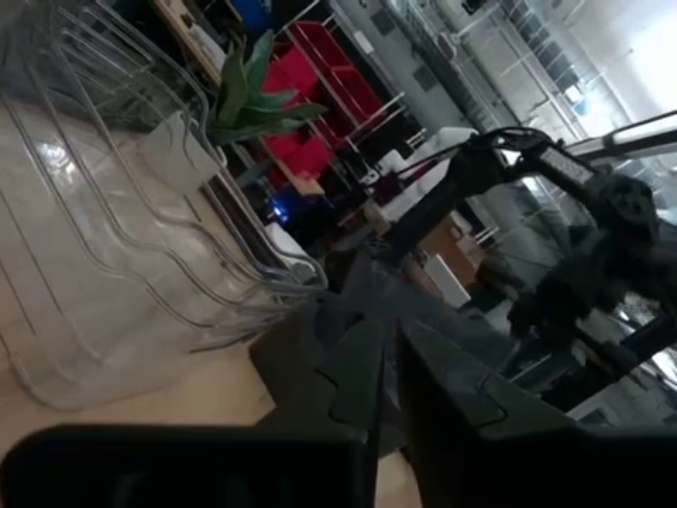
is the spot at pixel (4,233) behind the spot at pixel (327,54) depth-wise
No

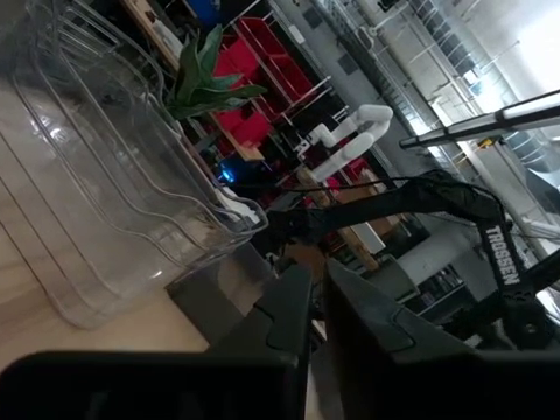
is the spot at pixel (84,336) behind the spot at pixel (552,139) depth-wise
No

